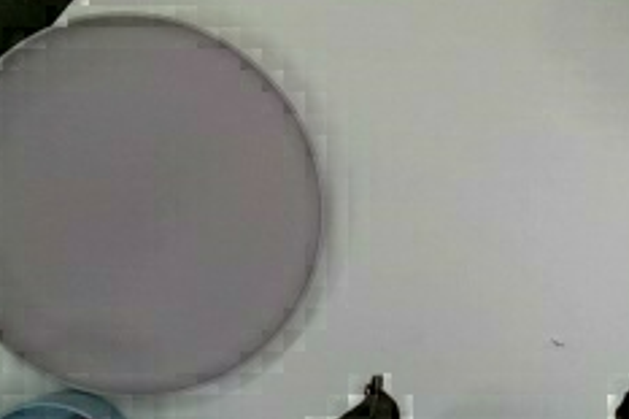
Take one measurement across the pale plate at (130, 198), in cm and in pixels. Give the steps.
True size ≈ 21.8 cm
Opposite edges: (130, 17), (130, 390)
Size in the image = 390 - 17 = 373 px
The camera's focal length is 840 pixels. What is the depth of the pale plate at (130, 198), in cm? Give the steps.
Distance = focal length · true size / size in the image = 840 · 21.8 / 373 = 49.1 cm
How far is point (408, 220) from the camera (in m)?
0.51
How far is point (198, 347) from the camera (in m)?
0.50
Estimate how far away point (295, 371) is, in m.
0.51
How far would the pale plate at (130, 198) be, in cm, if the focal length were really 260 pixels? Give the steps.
Distance = focal length · true size / size in the image = 260 · 21.8 / 373 = 15.2 cm
